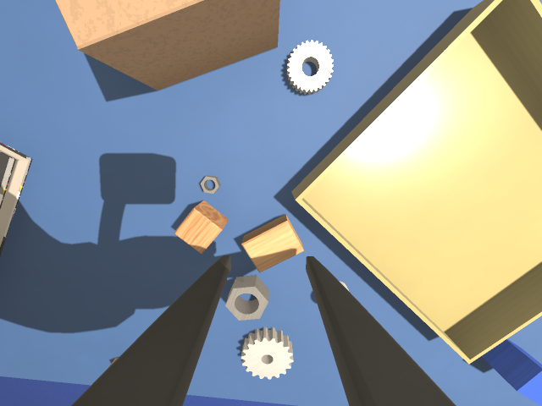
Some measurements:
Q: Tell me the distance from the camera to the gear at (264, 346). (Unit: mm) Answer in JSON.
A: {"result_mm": 200}
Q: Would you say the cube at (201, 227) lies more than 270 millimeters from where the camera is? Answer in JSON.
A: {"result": false}
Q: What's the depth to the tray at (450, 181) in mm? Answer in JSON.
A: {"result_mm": 171}
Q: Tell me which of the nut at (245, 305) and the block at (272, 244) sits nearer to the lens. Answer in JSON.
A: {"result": "block"}
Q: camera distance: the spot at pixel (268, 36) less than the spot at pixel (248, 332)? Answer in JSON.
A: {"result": true}
